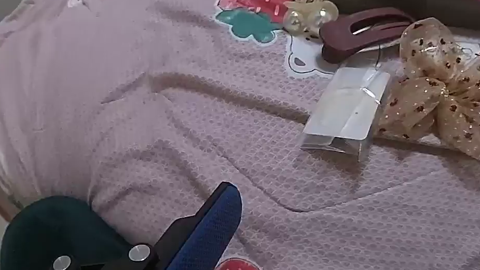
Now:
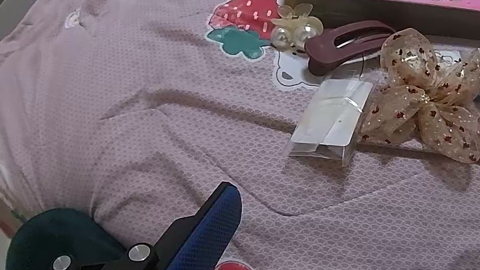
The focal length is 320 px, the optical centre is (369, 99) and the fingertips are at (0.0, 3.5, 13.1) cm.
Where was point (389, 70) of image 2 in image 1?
[408, 60]
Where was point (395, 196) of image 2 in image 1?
[411, 193]
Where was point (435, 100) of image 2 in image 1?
[454, 94]
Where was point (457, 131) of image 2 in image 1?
[477, 128]
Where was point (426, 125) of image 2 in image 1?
[445, 120]
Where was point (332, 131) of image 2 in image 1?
[349, 123]
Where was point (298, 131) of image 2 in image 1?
[312, 121]
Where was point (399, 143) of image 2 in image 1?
[417, 138]
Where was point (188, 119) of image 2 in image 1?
[194, 106]
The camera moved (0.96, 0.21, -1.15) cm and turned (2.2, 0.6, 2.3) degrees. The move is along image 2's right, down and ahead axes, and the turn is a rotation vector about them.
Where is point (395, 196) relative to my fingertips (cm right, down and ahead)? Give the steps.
Match in image 1: (411, 193)
Lens distortion: small
Without the rotation = (411, 193) rotated by (-2.2, -0.6, -2.3) degrees = (412, 205)
Disparity in x = 412 - 395 = 17 px
Pixels from centre = 412 - 369 = 43 px
Depth = (focal length * move right - pixels from centre * move ahead) / disparity = (320 * 0.96 - 43 * (-1.15)) / 17 = (307.2 - (-49.45)) / 17 = 356.65 / 17 = 21.0 cm
Right of the camera ~ 1.7 cm
Down from the camera ~ 6.5 cm
Offset = (right, down, depth) - fingertips = (1.7, 6.5, 21.0) - (0.0, 3.5, 13.1) = (1.7, 3.0, 7.9) cm
Between the fingers? no
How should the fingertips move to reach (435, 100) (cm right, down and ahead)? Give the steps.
Match in image 1: (454, 94)
Lens distortion: too large to triangulate
Depth ~ 23.6 cm
Right of the camera = (x - centre x) * depth / focal length = (435 - 369) * 23.6 / 320 = 4.9 cm
Down from the camera = (y - centre y) * depth / focal length = (100 - 99) * 23.6 / 320 = 0.1 cm
Offset = (right, down, depth) - fingertips = (4.9, 0.1, 23.6) - (0.0, 3.5, 13.1) = (4.9, -3.4, 10.5) cm
Between the fingers? no
